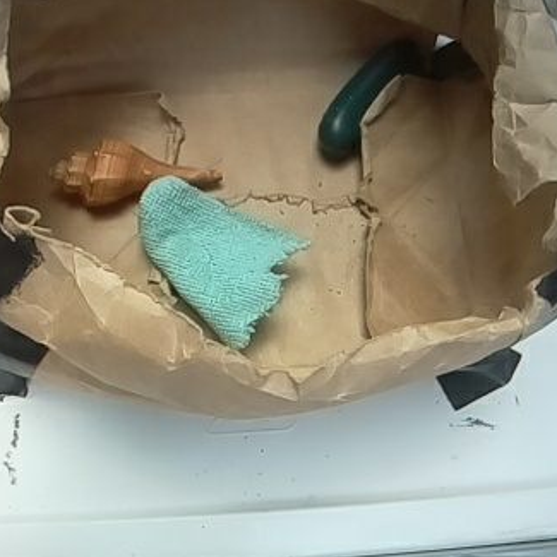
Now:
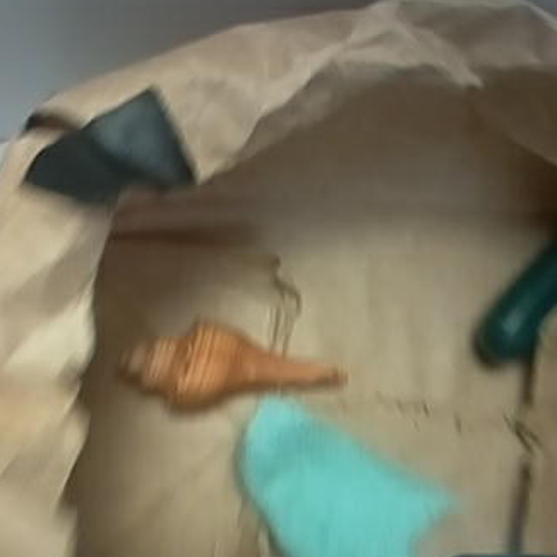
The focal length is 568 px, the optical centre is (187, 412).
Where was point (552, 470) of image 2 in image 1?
[389, 234]
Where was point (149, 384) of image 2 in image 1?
[70, 184]
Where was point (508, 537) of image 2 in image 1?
[360, 287]
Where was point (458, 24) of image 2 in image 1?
out of view
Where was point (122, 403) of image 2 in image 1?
[56, 214]
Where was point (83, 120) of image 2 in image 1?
out of view
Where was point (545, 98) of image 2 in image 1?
out of view
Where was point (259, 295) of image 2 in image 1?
[152, 129]
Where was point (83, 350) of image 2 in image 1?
[2, 90]
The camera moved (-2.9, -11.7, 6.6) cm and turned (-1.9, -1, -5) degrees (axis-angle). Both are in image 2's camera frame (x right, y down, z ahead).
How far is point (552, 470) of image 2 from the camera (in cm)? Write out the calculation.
Match in image 1: (389, 234)
Lens distortion: too large to triangulate
Depth ≈ 22.4 cm
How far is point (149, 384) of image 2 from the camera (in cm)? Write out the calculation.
Match in image 1: (70, 184)
Lens distortion: small
Without the rotation = (70, 184) rotated by (1.9, 1, 5) degrees = (100, 154)
Parallax in y = 154 − 384 = -230 px
Pixels from centre = 154 − 412 = -258 px
Depth = (focal length × move down − pixels from centre × move ahead) ÷ parallax = (568 × (-11.7) − (-258) × 6.6) ÷ (-230) = (-6645.6 − (-1702.8)) ÷ (-230) = -4942.8 ÷ (-230) = 21.5 cm
